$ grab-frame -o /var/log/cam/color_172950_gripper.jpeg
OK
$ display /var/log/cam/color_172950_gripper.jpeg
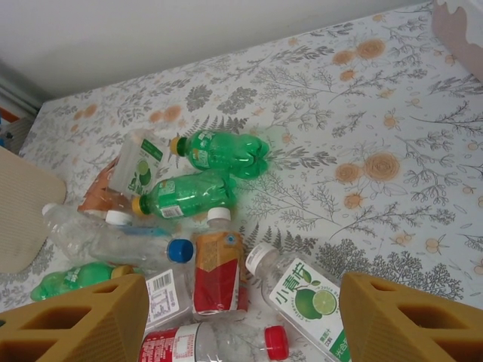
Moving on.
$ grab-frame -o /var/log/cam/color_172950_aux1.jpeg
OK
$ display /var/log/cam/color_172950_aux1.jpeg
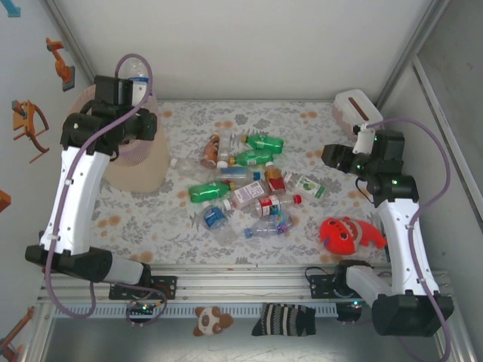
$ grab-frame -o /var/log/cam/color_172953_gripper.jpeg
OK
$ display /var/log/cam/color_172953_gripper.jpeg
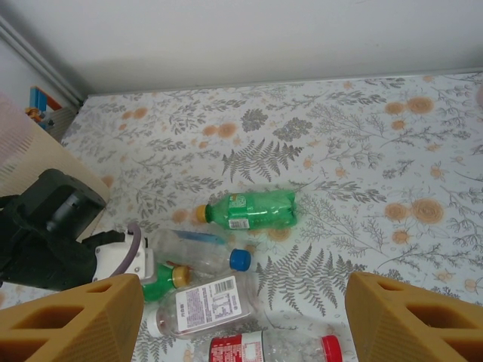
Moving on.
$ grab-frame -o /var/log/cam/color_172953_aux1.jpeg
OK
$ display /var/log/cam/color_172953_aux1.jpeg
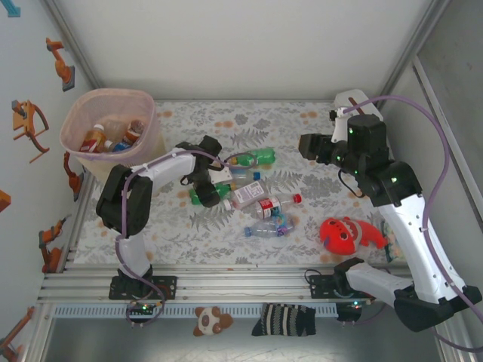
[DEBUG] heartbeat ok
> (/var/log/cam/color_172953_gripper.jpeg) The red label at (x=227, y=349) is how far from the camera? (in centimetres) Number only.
35.0
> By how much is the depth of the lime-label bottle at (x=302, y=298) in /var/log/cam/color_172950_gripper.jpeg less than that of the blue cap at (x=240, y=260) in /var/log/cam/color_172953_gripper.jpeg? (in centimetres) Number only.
12.7
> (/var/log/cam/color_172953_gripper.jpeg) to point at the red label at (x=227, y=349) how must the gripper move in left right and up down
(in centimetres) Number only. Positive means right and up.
(-1.9, -26.3)
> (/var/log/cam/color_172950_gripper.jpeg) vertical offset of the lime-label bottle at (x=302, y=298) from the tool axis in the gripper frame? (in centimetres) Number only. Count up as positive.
-16.7
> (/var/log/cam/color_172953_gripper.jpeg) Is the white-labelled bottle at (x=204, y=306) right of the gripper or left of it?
left
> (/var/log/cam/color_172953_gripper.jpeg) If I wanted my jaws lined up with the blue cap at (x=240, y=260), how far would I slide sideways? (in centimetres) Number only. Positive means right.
-0.3
